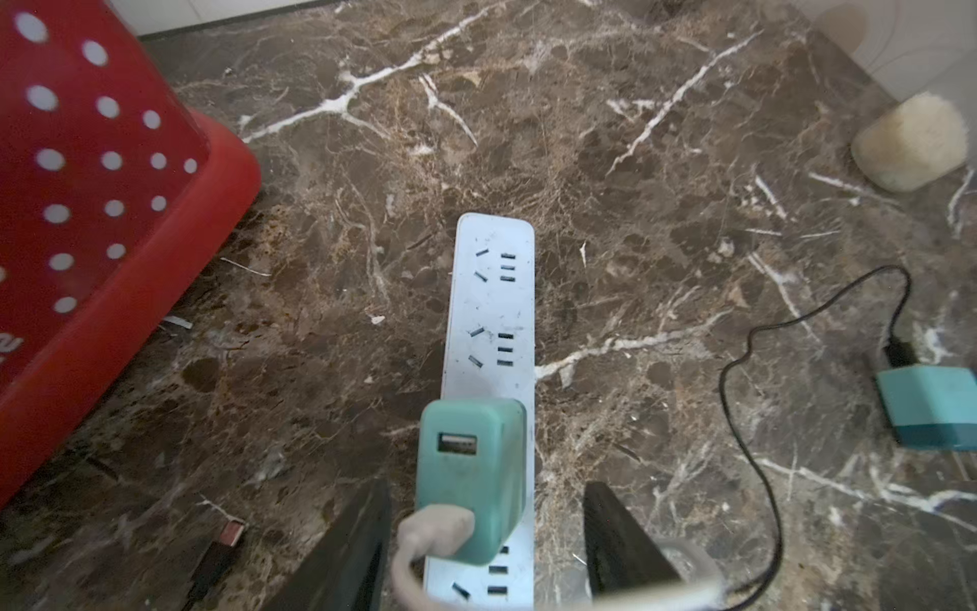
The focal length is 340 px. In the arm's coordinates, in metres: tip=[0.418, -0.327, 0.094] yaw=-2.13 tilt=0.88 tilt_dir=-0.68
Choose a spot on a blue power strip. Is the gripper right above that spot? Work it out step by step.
Blue power strip: at (488, 297)
Spot straight below the gripper: (484, 498)
Error right in the image ≈ 0.010 m
Error up in the image ≈ 0.080 m
Image right, in the arm's axes = (cos(yaw), sin(yaw)) = (cos(-2.13), sin(-2.13)) = (-0.531, -0.848)
Image up, in the arm's axes = (-sin(yaw), cos(yaw)) = (0.848, -0.531)
Move = error right × image right + error up × image up = 0.010 × (-0.531, -0.848) + 0.080 × (0.848, -0.531) = (0.063, -0.051) m
New position = tip + move = (0.418, -0.327) + (0.063, -0.051) = (0.481, -0.378) m
Distance to move = √(0.063² + (-0.051)²) = 0.081 m
Lined up (within 0.02 m)? 0.081 ≥ 0.02, so no
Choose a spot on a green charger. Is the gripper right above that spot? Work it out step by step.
Green charger: at (471, 476)
Spot straight below the gripper: (484, 498)
Error right in the image ≈ -0.003 m
Error up in the image ≈ 0.005 m
Image right, in the arm's axes = (cos(yaw), sin(yaw)) = (cos(-2.13), sin(-2.13)) = (-0.531, -0.848)
Image up, in the arm's axes = (-sin(yaw), cos(yaw)) = (0.848, -0.531)
Move = error right × image right + error up × image up = -0.003 × (-0.531, -0.848) + 0.005 × (0.848, -0.531) = (0.006, 0.000) m
New position = tip + move = (0.418, -0.327) + (0.006, 0.000) = (0.424, -0.327) m
Distance to move = √(0.006² + 0.000²) = 0.006 m
Lined up (within 0.02 m)? 0.006 < 0.02, so yes
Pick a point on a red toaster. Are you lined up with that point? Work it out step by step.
Red toaster: at (94, 211)
Spot straight below the gripper: (484, 498)
Error right in the image ≈ -0.142 m
Error up in the image ≈ 0.089 m
Image right, in the arm's axes = (cos(yaw), sin(yaw)) = (cos(-2.13), sin(-2.13)) = (-0.531, -0.848)
Image up, in the arm's axes = (-sin(yaw), cos(yaw)) = (0.848, -0.531)
Move = error right × image right + error up × image up = -0.142 × (-0.531, -0.848) + 0.089 × (0.848, -0.531) = (0.151, 0.073) m
New position = tip + move = (0.418, -0.327) + (0.151, 0.073) = (0.569, -0.254) m
Distance to move = √(0.151² + 0.073²) = 0.168 m
Lined up (within 0.02 m)? 0.168 ≥ 0.02, so no
